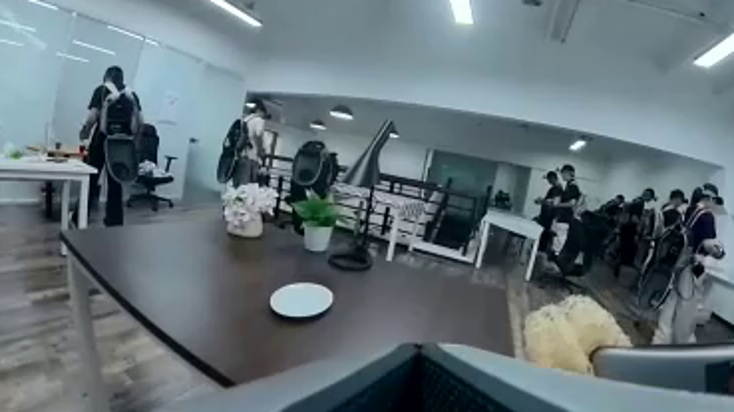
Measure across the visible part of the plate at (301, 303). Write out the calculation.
Actual span ≈ 13.8 cm
Opposite edges: (269, 302), (333, 302)
Apparent span = 333 − 269 = 64 px
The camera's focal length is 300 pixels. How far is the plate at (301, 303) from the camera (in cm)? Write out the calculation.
Depth = focal length × actual span / apparent span = 300 × 13.8 / 64 = 64.7 cm
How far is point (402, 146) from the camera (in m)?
5.129
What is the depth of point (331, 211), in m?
1.014
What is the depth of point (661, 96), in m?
3.232
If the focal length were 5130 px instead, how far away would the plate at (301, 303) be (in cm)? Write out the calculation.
Depth = focal length × actual span / apparent span = 5130 × 13.8 / 64 = 1106.2 cm
